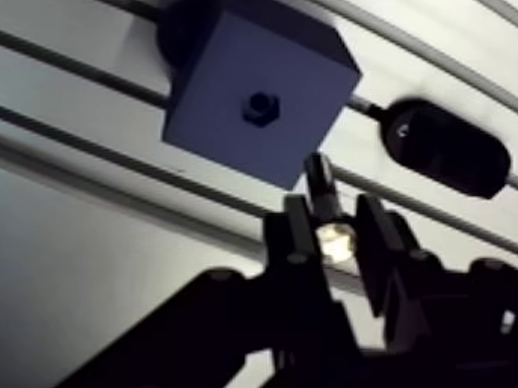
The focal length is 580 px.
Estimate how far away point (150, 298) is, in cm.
42.7
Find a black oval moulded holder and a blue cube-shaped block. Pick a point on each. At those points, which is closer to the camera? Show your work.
Black oval moulded holder: at (447, 147), depth ≈ 35.8 cm
Blue cube-shaped block: at (242, 53), depth ≈ 26.5 cm
Depths: 26.5 < 35.8
Closer: blue cube-shaped block
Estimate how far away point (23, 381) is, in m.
0.48
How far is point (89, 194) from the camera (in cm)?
38.1
